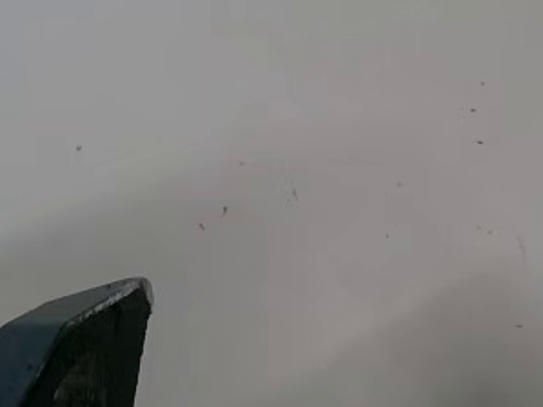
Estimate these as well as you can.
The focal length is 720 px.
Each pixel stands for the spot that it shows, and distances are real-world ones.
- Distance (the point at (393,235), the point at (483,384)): 4.0 cm
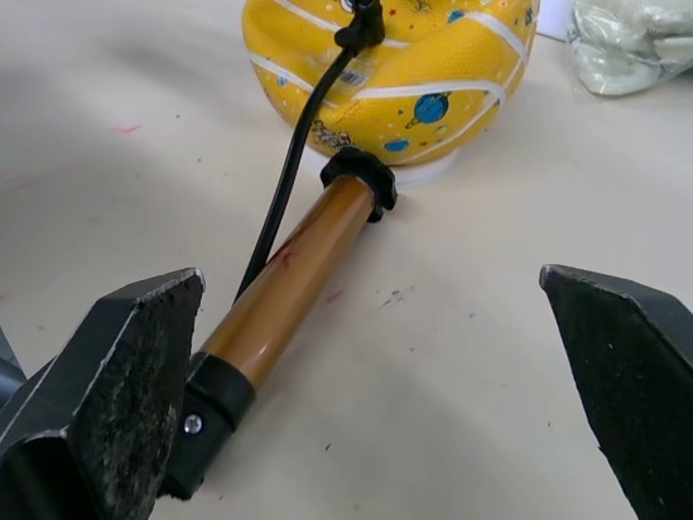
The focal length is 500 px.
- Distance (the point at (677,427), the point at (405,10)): 28.2 cm
